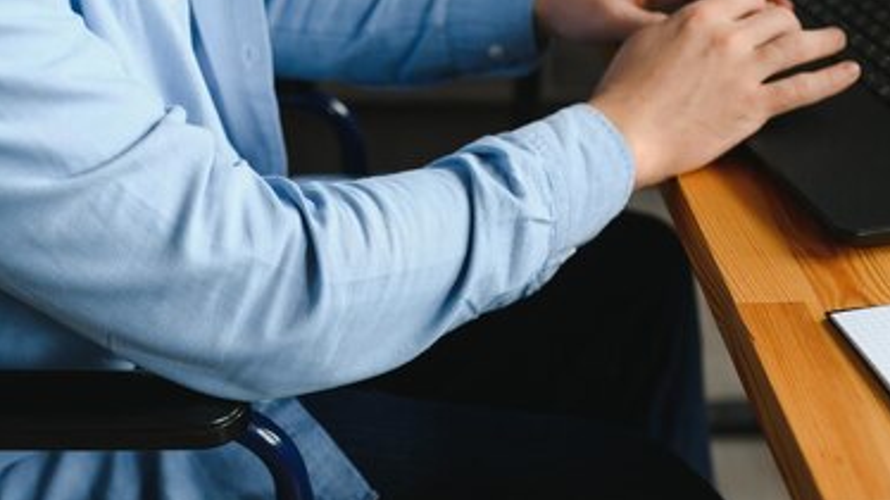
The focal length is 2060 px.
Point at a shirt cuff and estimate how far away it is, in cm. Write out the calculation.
Location: (579, 172)
Edges: (572, 105), (586, 241)
Span in pixels = √((586 - 572)² + (241 - 105)²) = 137 px
Real span ≈ 9.9 cm
Distance from the camera = focal length · real span / span in pixels = 2060 · 9.9 / 137 = 148.9 cm
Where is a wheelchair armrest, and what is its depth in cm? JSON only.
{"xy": [15, 413], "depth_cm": 142.2}
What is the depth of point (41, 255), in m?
1.370
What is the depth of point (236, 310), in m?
1.404
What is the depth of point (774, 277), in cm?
142.5
